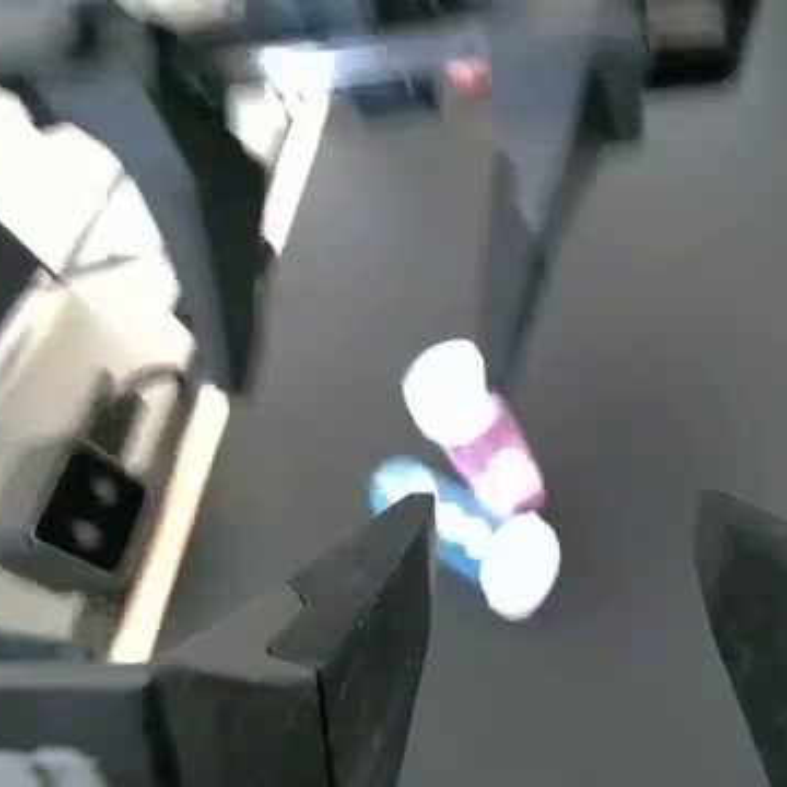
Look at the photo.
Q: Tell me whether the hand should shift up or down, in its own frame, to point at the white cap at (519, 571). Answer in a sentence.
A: In the gripper's own frame, pointing straight at the white cap at (519, 571) requires the gripper to move down.
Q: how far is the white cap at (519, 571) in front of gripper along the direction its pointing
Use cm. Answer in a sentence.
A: The approach depth from the fingertips to the white cap at (519, 571) is about 8.1 centimeters.
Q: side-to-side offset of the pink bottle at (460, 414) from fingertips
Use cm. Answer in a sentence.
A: For the fingers to line up with the pink bottle at (460, 414), the hand should shift 2.0 centimeters to the left.
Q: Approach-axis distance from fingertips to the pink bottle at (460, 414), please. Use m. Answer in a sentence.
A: The forward offset of the pink bottle at (460, 414) from the gripper's fingertips along the approach axis is 0.080 meters.
